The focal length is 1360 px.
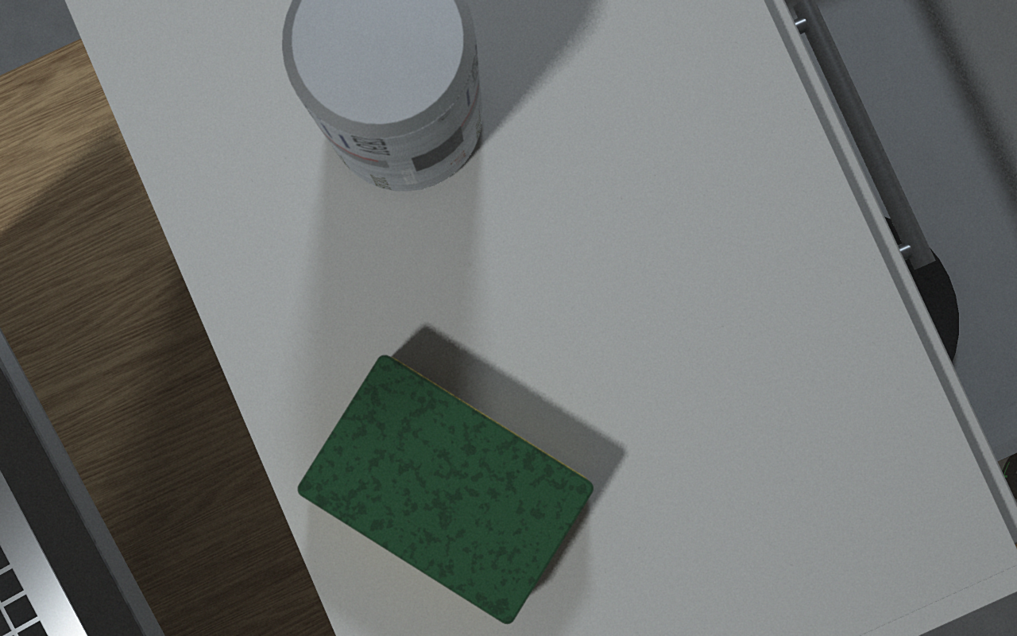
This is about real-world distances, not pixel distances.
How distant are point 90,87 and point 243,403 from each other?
42.2 centimetres

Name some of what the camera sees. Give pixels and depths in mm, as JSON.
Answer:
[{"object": "can", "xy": [388, 84], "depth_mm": 458}]

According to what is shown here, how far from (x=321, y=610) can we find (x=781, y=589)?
40.5cm

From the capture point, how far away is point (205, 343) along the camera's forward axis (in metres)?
0.898

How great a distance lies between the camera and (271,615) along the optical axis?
2.908ft

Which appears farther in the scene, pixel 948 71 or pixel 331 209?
pixel 948 71

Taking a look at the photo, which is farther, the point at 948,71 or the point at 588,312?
the point at 948,71

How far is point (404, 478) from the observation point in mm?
533

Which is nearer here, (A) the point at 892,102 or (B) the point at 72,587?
(B) the point at 72,587

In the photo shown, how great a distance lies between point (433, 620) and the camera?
1.859ft

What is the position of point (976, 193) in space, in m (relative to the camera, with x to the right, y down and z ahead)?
(0.307, -0.082, 0.891)

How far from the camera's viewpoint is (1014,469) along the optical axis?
85.8 cm

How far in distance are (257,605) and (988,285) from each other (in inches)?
20.52

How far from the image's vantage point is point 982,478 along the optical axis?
0.570 m

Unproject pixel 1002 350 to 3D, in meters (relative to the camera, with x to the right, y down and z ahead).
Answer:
(0.321, 0.021, 0.885)

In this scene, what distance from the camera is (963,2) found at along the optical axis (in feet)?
2.792

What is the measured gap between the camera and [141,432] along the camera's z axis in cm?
89.4

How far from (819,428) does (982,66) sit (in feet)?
1.298
